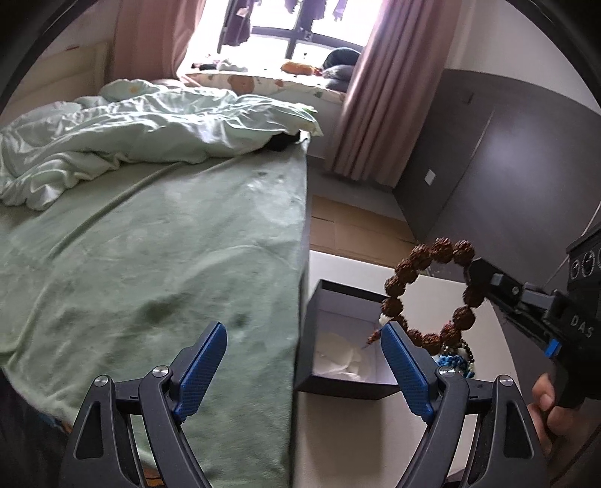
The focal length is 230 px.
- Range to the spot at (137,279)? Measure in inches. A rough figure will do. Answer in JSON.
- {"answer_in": 10}
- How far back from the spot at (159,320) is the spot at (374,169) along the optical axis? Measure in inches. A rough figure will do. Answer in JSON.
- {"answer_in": 53}
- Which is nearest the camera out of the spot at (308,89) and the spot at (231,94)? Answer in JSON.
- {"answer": "spot at (231,94)"}
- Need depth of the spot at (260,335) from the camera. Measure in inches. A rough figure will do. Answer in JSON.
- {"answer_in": 10}
